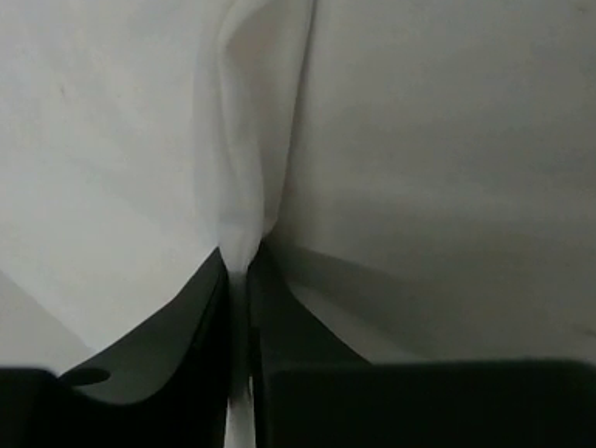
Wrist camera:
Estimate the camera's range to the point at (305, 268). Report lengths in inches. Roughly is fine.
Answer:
6 inches.
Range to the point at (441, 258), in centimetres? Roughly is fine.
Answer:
12 centimetres.
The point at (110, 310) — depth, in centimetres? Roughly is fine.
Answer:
21 centimetres.
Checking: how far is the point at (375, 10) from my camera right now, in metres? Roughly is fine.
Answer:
0.11 metres.
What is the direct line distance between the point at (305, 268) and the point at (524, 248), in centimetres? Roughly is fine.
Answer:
5 centimetres.
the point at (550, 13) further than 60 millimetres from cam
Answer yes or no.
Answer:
Yes.
